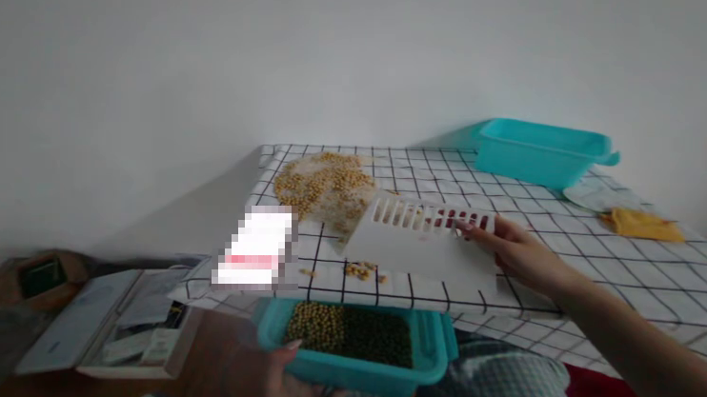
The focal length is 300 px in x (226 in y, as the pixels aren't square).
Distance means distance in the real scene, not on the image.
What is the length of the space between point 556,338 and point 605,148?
0.387 m

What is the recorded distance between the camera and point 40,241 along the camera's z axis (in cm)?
107.5

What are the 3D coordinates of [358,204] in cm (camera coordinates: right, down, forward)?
(0.6, 1.1, 46.4)

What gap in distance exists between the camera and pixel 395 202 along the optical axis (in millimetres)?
388

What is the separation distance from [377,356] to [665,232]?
452mm

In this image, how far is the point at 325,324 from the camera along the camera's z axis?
441 millimetres

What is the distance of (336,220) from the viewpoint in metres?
0.452

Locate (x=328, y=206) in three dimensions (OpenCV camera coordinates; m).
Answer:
(-0.039, 0.015, 0.466)

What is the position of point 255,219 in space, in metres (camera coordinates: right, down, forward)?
(-0.135, 0.038, 0.417)

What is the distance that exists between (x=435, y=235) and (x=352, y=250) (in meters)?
0.104

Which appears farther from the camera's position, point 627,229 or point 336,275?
point 627,229

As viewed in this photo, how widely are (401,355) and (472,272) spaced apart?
0.163 metres

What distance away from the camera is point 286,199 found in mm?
495

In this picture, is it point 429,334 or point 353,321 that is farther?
point 353,321

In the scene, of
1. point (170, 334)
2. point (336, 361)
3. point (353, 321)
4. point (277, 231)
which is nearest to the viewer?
point (336, 361)

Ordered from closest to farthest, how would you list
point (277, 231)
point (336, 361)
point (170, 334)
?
point (336, 361) → point (277, 231) → point (170, 334)

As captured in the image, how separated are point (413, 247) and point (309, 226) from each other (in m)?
0.151

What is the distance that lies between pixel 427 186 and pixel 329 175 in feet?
0.583

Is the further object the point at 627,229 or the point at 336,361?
the point at 627,229

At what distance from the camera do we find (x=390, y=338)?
43.7cm

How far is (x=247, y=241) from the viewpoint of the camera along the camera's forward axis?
39.9cm

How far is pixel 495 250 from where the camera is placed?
357mm

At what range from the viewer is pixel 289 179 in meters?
0.535
